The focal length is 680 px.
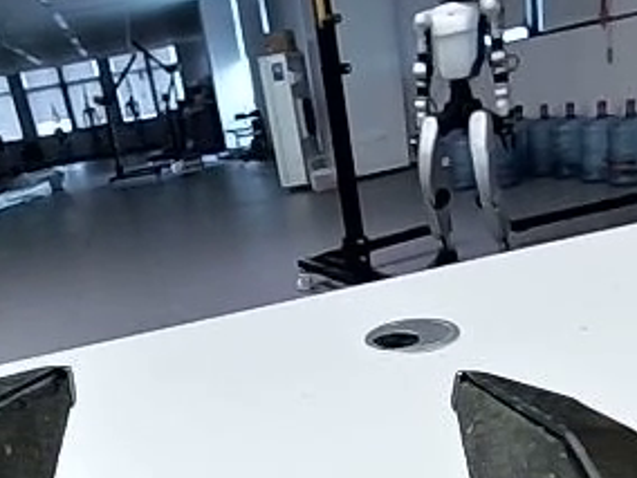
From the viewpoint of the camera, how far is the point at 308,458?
0.298 m

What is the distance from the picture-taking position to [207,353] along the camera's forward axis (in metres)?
0.447

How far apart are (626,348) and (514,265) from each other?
0.566ft

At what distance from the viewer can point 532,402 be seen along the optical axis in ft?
0.260

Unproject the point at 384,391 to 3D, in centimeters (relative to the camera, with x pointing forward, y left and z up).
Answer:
(35.3, -3.5, -8.1)

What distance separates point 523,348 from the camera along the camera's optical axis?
14.89 inches

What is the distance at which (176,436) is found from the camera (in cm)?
33.6

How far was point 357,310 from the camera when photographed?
484 mm

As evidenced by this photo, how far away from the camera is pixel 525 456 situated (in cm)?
7.6

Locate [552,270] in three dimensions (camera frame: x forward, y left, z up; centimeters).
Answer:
(50.2, -16.8, -2.4)

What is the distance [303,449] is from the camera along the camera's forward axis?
1.003 feet

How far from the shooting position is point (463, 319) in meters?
0.434

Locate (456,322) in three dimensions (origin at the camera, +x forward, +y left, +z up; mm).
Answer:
(436, -88, -54)
